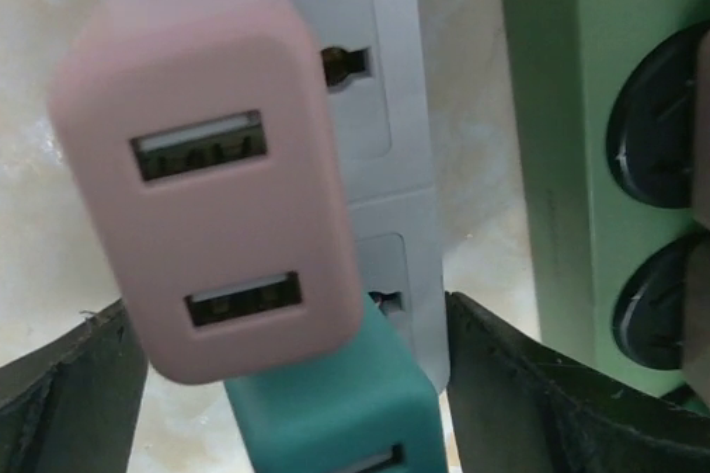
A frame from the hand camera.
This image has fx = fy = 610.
Relative to the camera, the teal plug at <337, 413> sits at a depth of 3 inches.
